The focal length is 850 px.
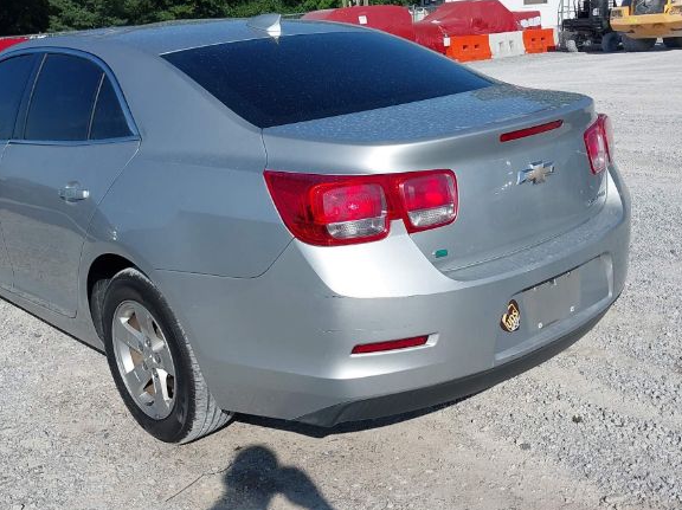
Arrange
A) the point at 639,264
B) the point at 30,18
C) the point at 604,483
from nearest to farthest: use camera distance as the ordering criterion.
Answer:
the point at 604,483
the point at 639,264
the point at 30,18

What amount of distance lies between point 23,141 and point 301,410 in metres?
2.17

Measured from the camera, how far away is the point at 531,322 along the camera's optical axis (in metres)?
3.07

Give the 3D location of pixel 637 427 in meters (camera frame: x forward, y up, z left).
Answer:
(3.43, -0.69, -1.18)

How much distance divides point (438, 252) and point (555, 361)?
4.94 ft

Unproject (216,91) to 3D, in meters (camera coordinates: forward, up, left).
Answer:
(3.30, 0.64, 0.49)

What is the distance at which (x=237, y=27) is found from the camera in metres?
4.07

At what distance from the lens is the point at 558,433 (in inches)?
135

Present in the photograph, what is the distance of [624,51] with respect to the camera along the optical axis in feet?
81.2

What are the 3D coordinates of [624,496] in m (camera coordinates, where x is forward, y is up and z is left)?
(3.00, -0.84, -0.99)

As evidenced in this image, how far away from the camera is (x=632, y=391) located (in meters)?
3.72

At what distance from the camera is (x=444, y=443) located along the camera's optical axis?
136 inches

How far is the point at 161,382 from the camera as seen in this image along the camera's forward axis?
3460 millimetres

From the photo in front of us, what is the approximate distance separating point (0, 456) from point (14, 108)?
179 centimetres

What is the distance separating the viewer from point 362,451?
3.44 meters

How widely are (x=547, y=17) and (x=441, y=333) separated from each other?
36708mm

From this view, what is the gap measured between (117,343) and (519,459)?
1.73 metres

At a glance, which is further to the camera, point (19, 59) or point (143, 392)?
point (19, 59)

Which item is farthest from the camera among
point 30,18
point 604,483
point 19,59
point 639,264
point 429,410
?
point 30,18

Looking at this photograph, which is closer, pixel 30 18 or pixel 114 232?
pixel 114 232

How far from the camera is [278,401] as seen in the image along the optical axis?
2.99 m

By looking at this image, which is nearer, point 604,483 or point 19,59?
point 604,483

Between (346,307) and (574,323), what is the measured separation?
1033 millimetres
